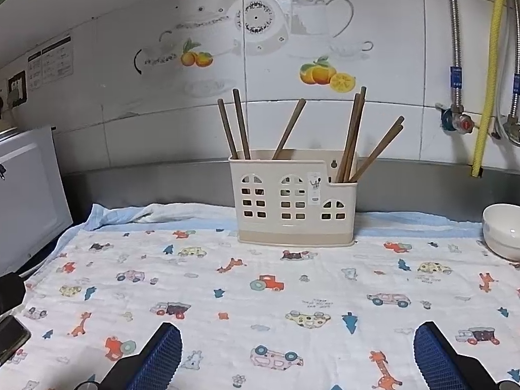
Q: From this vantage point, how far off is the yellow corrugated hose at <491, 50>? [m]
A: 0.40 m
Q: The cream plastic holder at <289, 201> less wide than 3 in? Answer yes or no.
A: no
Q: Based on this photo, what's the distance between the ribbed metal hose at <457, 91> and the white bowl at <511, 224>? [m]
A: 0.26 m
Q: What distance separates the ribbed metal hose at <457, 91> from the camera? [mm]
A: 460 mm
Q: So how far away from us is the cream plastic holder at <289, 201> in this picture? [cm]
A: 47 cm
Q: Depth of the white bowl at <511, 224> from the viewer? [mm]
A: 480 mm
